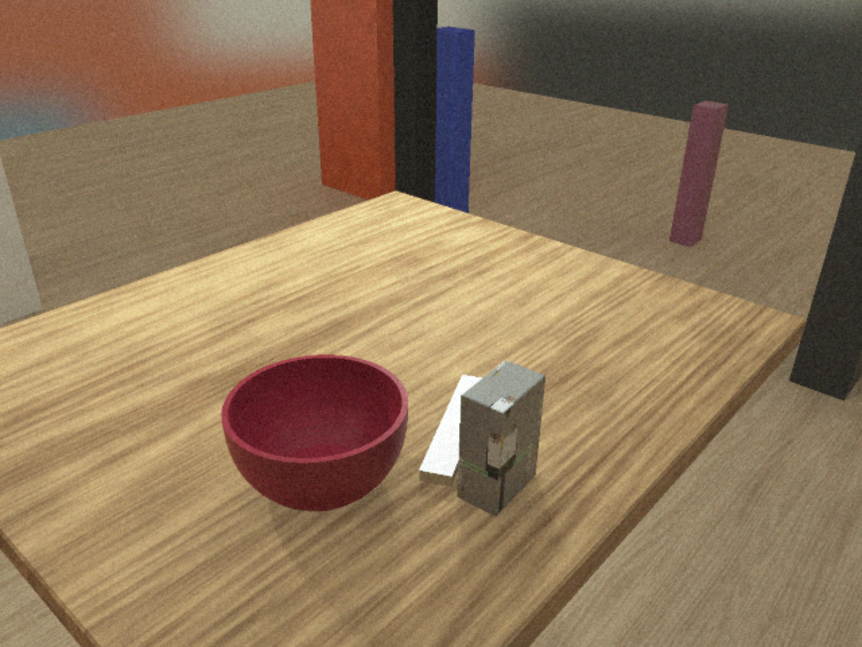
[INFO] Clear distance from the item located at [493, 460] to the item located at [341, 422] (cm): 4
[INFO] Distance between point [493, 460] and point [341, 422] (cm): 15
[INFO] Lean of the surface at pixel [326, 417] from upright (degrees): 33
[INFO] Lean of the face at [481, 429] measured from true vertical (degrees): 0
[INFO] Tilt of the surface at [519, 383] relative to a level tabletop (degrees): 0
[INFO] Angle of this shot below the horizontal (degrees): 29
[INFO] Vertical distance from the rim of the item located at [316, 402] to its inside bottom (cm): 7
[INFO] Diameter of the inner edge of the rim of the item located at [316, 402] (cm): 12
